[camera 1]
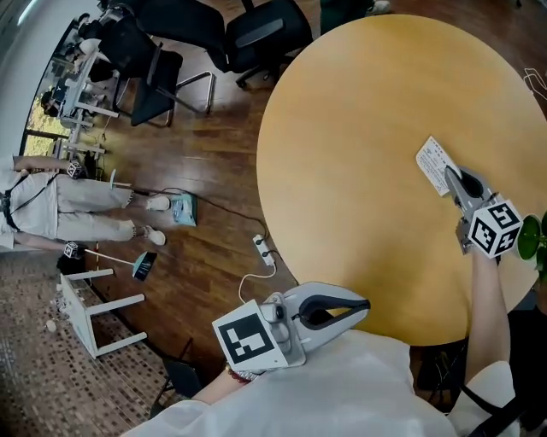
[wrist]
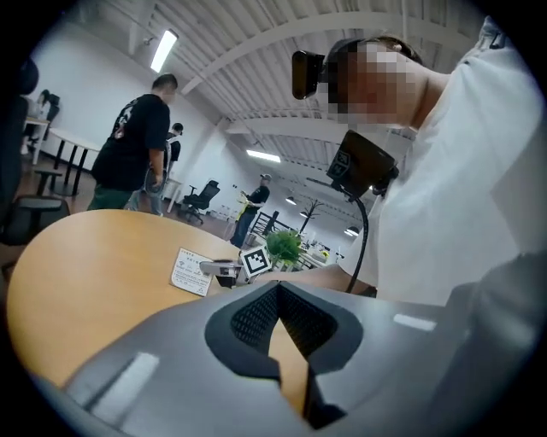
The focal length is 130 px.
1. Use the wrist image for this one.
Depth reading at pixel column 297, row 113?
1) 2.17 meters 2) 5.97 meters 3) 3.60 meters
1
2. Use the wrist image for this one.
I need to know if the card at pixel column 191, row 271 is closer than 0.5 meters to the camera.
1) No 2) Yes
2
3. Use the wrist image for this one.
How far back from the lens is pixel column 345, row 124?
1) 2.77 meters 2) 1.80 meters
2
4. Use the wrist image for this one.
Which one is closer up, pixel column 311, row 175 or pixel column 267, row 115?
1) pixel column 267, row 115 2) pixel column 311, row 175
1
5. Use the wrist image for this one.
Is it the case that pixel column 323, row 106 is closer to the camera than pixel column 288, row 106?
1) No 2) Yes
2
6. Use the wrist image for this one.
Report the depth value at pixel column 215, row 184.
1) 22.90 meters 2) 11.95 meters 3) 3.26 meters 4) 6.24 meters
3
